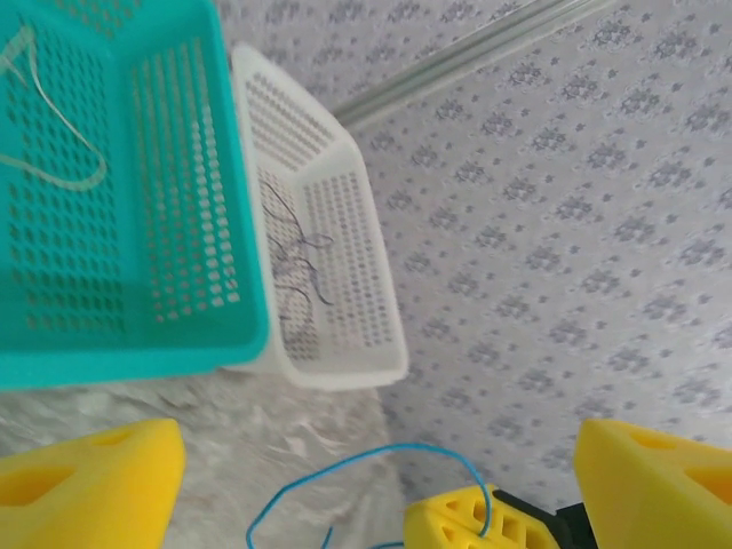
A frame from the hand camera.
[request] what depth is pixel (359, 520) at
Round it. Tell me briefly.
[reply] The distance from the camera to pixel (359, 520) is 55 centimeters.
[request] How far off is pixel (246, 461) from whoever took this picture? Round it. Tell me briefly.
[reply] The distance from the camera to pixel (246, 461) is 42 centimeters.
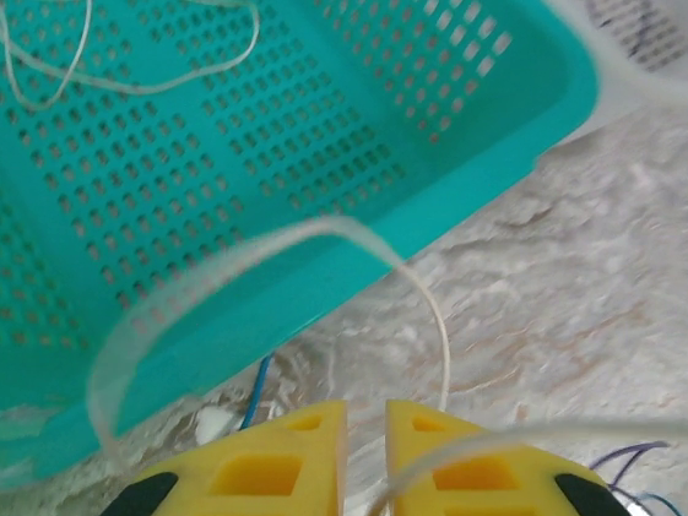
[request] what depth is pixel (456, 367) at
Round it. Tell me briefly.
[reply] The distance from the camera to pixel (456, 367) is 25 centimeters.
[request] How far off is pixel (339, 7) from whoever took this picture? Round it. Tell me briefly.
[reply] The distance from the camera to pixel (339, 7) is 28 centimeters.
